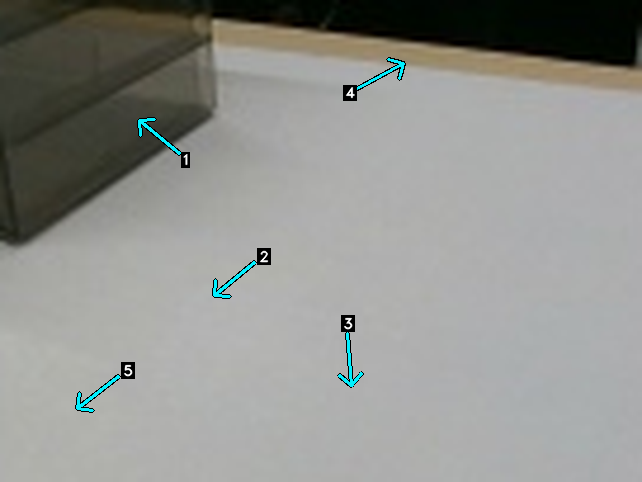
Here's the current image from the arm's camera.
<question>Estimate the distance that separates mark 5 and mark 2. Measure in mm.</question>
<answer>Around 67 millimetres.</answer>
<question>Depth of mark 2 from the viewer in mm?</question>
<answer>The depth is 317 millimetres.</answer>
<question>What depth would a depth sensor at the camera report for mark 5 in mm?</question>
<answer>Depth: 265 millimetres.</answer>
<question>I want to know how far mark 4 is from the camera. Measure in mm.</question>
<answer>Somewhere near 518 millimetres.</answer>
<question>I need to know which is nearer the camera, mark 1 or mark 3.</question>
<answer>Mark 3 is in front.</answer>
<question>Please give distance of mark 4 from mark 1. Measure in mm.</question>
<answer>It's about 168 millimetres.</answer>
